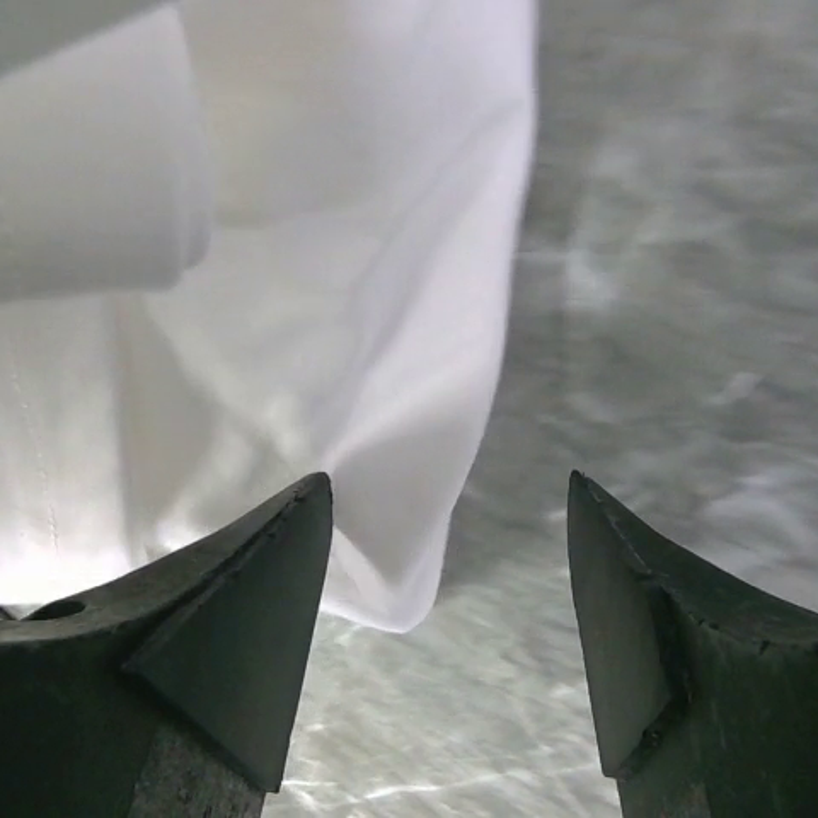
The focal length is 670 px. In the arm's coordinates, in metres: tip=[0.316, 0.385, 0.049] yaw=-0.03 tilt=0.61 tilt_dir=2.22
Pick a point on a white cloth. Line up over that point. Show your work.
White cloth: pixel (152, 341)
Where the gripper would land: (496, 436)
Error right in the picture ≈ -0.103 m
Error up in the picture ≈ 0.017 m
Picture right, in the arm's axes = (cos(yaw), sin(yaw)) = (cos(-0.03), sin(-0.03)) = (1.000, -0.030)
Picture up, in the arm's axes = (-sin(yaw), cos(yaw)) = (0.030, 1.000)
Move = error right × picture right + error up × picture up = -0.103 × (1.000, -0.030) + 0.017 × (0.030, 1.000) = (-0.102, 0.020) m
New position = tip + move = (0.316, 0.385) + (-0.102, 0.020) = (0.214, 0.405) m
Length of the move = √((-0.102)² + 0.020²) = 0.104 m
Already lined up (within 0.02 m)? 0.104 ≥ 0.02, so no
